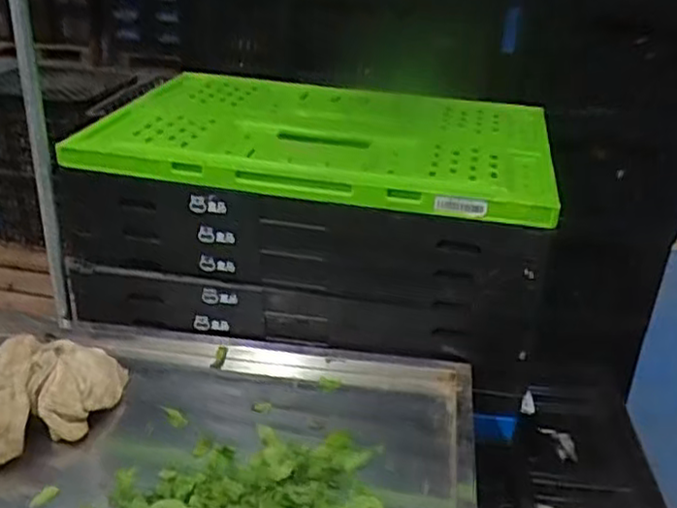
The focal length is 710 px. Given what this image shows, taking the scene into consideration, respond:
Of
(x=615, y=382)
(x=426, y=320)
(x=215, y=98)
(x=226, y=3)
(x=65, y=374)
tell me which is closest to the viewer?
(x=65, y=374)

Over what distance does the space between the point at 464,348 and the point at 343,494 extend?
25.9cm

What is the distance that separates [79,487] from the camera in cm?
75.8

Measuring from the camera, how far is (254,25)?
1.144 m

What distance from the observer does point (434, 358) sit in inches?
34.75

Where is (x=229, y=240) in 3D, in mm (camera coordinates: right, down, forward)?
(-129, -15, 832)

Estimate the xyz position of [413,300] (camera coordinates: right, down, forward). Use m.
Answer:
(0.090, 0.055, 0.842)

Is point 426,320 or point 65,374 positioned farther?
point 426,320

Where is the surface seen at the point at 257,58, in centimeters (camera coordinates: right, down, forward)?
(-14.0, -33.9, 122.4)

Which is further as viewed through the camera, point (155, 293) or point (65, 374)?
point (155, 293)

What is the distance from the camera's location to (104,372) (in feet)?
2.651

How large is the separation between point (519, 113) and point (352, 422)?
51.6cm

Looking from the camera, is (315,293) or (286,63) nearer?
(315,293)

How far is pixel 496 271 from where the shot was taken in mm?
816

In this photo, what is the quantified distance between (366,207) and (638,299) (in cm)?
96.5

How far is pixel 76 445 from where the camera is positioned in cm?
76.4

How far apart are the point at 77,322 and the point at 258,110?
14.60 inches

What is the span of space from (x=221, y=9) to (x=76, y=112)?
3.325 ft

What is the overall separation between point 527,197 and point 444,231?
0.099m

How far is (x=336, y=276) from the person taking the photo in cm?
83.9

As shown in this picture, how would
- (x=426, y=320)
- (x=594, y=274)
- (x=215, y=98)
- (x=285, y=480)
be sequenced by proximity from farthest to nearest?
(x=594, y=274) → (x=215, y=98) → (x=426, y=320) → (x=285, y=480)

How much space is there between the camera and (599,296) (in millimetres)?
1482

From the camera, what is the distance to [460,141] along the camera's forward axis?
0.929m
